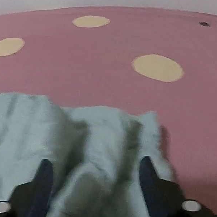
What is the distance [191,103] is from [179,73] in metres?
0.092

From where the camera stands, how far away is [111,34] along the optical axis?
1.854 feet

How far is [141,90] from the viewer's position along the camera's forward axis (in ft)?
1.328

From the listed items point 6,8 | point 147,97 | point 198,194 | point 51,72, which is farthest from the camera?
point 6,8

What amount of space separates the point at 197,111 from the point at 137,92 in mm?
115

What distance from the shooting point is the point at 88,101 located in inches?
14.96

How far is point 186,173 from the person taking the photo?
0.932 feet

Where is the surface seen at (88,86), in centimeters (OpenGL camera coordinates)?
(-3.8, 4.1, -41.0)

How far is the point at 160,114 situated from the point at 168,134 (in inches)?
1.73

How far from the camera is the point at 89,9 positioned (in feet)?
2.128

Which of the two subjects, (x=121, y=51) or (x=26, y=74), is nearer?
(x=26, y=74)

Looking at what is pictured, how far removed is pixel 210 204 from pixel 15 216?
0.259 meters

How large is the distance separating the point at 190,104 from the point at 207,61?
0.580 feet

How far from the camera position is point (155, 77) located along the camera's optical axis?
1.426 ft

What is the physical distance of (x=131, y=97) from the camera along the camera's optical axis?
1.284 ft

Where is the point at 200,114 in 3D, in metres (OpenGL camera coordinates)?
(0.162, -0.011, -0.365)

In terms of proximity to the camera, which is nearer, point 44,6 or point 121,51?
point 121,51

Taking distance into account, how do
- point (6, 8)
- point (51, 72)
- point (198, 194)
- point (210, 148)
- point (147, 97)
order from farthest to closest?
point (6, 8) > point (51, 72) > point (147, 97) > point (210, 148) > point (198, 194)

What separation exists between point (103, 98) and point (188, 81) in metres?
0.181

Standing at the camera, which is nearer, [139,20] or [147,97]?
[147,97]

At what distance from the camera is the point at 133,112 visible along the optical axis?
1.195ft

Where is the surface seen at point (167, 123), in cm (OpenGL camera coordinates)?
(9.6, -2.4, -35.0)

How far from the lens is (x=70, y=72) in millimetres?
442
